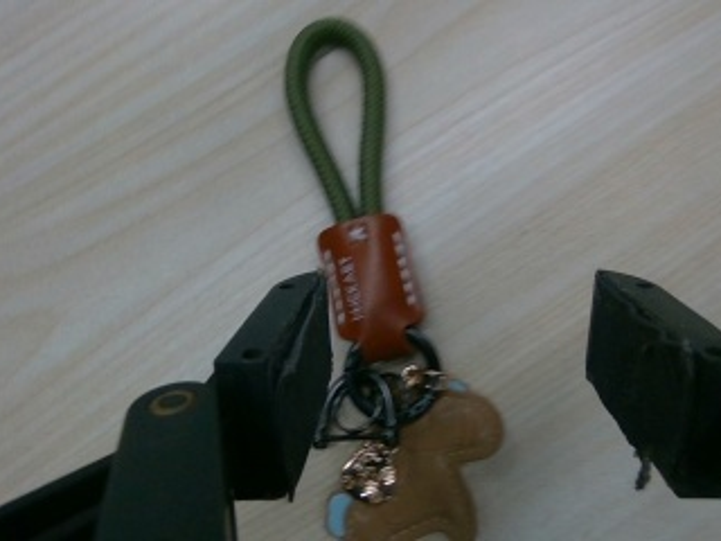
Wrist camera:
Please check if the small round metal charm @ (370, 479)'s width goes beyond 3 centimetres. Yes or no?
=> No
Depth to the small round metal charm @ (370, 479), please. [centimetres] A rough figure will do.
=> 14 centimetres
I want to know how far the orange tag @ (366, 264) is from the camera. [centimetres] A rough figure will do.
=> 14 centimetres
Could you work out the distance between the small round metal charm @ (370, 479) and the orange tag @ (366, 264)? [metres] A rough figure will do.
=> 0.06 metres
